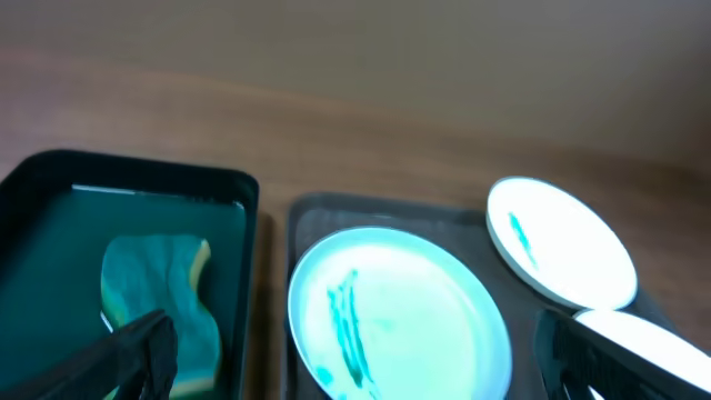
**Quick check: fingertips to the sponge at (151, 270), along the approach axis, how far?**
Roughly 133 mm

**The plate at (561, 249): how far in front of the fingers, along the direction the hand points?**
Roughly 301 mm

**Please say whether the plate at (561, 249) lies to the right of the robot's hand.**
Yes

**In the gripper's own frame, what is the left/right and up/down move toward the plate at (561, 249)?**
254 mm right and 177 mm down

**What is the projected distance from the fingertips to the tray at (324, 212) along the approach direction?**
Roughly 274 mm

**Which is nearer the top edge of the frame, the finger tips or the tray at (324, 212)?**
The tray at (324, 212)

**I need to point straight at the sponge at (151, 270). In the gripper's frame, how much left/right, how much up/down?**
142 mm left and 82 mm down

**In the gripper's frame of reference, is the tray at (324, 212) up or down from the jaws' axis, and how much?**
111 mm down

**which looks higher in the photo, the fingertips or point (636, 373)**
The fingertips

